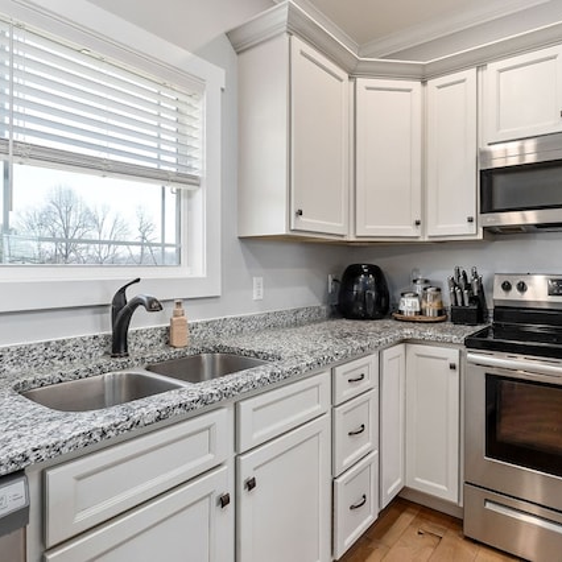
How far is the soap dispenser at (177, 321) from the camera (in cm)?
171.3
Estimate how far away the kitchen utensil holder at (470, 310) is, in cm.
235.2
